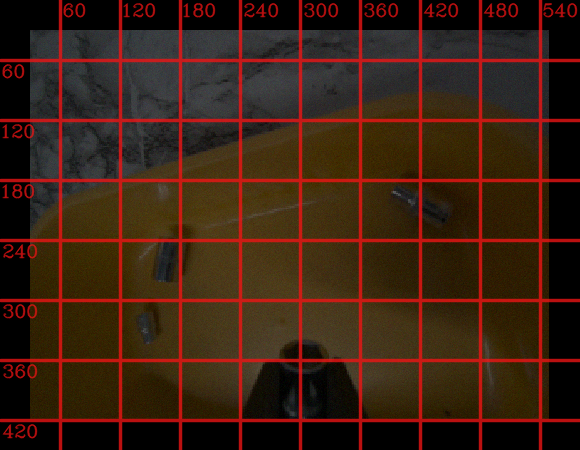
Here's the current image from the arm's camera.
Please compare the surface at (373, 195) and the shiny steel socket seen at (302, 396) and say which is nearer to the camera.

shiny steel socket seen at (302, 396)

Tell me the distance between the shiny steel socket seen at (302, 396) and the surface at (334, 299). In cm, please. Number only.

7.8

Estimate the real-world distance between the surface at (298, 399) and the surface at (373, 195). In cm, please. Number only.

10.3

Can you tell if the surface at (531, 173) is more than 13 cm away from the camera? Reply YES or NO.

NO

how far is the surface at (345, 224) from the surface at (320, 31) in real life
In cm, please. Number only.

11.4

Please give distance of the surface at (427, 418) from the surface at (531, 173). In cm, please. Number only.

12.2

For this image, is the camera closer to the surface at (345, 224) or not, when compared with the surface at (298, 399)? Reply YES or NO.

NO

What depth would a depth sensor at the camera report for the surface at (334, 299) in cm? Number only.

15.2

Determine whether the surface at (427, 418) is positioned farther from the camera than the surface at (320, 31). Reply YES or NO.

NO

